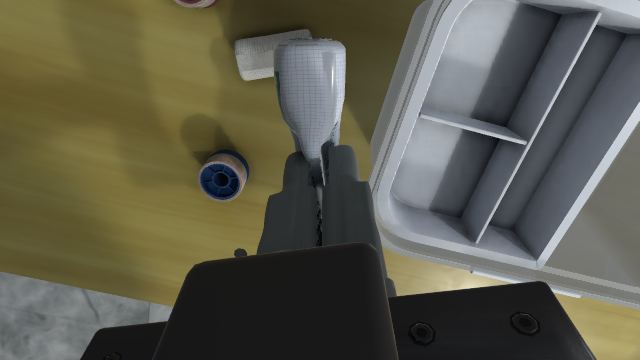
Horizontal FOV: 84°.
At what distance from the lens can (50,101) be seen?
284 millimetres

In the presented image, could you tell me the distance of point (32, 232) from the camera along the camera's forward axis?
0.339 metres

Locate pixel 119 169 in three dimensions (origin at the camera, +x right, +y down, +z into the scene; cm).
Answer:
(-17.3, -0.9, 30.8)

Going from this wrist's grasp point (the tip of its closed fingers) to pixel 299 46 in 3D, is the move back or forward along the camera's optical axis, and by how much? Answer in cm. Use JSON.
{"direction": "back", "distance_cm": 3.3}

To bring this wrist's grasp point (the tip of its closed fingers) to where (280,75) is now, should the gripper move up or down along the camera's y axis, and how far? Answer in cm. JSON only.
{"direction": "up", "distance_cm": 3.6}

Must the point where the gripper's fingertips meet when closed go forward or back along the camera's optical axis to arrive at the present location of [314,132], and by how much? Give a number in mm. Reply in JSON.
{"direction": "back", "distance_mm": 21}

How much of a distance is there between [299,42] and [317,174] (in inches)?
1.98

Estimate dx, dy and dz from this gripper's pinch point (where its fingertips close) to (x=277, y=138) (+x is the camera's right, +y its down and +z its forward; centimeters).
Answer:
(-3.7, -3.2, 13.4)

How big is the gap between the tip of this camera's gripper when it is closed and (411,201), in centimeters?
9.8

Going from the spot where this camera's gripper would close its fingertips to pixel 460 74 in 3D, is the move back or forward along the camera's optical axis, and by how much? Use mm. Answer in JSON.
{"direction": "forward", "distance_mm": 42}

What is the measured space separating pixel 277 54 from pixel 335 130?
0.040 metres

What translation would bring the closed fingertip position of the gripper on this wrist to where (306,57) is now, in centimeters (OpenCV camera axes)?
(-0.7, -4.1, -3.2)

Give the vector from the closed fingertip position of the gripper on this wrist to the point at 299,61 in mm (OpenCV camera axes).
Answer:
(-9, -40, -31)

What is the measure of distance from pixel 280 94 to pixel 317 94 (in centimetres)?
1.5

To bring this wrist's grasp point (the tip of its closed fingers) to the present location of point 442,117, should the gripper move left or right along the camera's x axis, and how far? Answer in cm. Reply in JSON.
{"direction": "right", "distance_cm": 6.3}

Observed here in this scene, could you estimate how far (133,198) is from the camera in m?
0.320

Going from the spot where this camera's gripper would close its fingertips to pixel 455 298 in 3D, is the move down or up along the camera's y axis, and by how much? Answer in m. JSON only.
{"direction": "down", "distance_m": 0.025}

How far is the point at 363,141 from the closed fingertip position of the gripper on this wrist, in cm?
14.1

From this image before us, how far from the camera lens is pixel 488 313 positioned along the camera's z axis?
0.214 ft

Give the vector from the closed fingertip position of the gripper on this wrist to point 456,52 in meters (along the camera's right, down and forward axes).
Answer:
(0.072, -0.067, 0.037)
